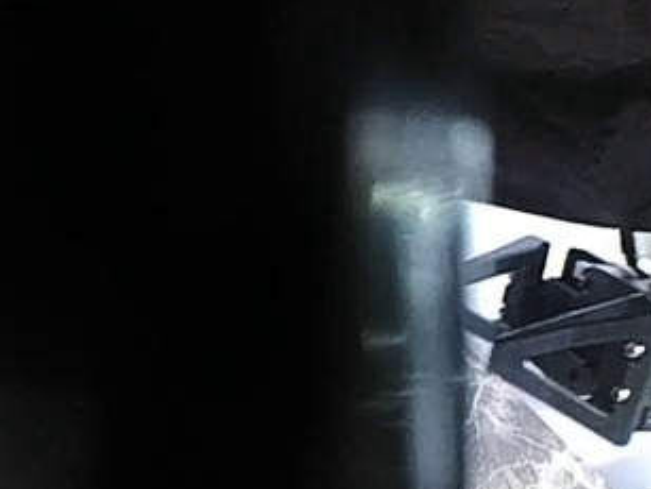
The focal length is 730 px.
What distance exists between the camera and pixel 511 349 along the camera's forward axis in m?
0.298

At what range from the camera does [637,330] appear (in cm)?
29.1

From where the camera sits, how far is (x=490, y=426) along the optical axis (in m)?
0.675

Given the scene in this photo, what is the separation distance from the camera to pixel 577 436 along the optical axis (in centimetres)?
81.6

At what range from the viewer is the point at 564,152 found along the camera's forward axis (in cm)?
28.1

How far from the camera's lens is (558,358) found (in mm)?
312

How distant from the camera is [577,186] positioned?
0.295 m
